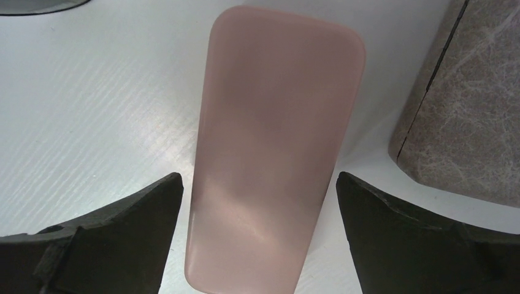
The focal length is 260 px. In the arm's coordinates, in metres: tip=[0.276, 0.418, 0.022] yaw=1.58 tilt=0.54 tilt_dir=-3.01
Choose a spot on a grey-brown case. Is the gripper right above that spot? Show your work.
Grey-brown case: pixel (466, 104)
Spot straight below the gripper: (259, 177)
Error right in the image ≈ 0.088 m
Error up in the image ≈ 0.047 m
Image right, in the arm's axes = (cos(yaw), sin(yaw)) = (cos(1.58), sin(1.58)) = (-0.009, 1.000)
Image up, in the arm's axes = (-sin(yaw), cos(yaw)) = (-1.000, -0.009)
Move = error right × image right + error up × image up = 0.088 × (-0.009, 1.000) + 0.047 × (-1.000, -0.009) = (-0.048, 0.088) m
New position = tip + move = (0.276, 0.418) + (-0.048, 0.088) = (0.228, 0.506) m
Distance to move = √((-0.048)² + 0.088²) = 0.100 m
Lined up (within 0.02 m)? 0.100 ≥ 0.02, so no
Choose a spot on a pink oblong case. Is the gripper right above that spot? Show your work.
Pink oblong case: pixel (276, 140)
Spot straight below the gripper: (259, 177)
Error right in the image ≈ 0.009 m
Error up in the image ≈ 0.028 m
Image right, in the arm's axes = (cos(yaw), sin(yaw)) = (cos(1.58), sin(1.58)) = (-0.009, 1.000)
Image up, in the arm's axes = (-sin(yaw), cos(yaw)) = (-1.000, -0.009)
Move = error right × image right + error up × image up = 0.009 × (-0.009, 1.000) + 0.028 × (-1.000, -0.009) = (-0.028, 0.009) m
New position = tip + move = (0.276, 0.418) + (-0.028, 0.009) = (0.248, 0.427) m
Distance to move = √((-0.028)² + 0.009²) = 0.029 m
Lined up (within 0.02 m)? 0.029 ≥ 0.02, so no
